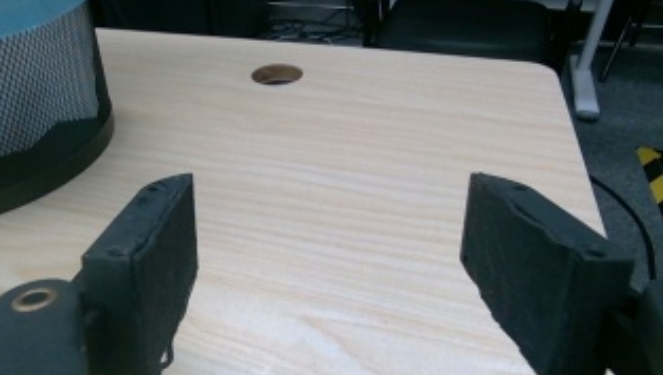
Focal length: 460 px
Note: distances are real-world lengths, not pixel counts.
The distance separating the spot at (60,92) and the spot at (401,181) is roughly 248 millimetres.
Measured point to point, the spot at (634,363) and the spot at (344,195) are 229 millimetres apart.
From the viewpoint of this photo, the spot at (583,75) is 1860 millimetres away.
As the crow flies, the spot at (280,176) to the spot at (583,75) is 1898 millimetres.
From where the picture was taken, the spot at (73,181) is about 303 millimetres away.
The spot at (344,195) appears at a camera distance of 294 millimetres.
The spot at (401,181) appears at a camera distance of 308 millimetres.
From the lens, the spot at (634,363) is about 68 millimetres away.
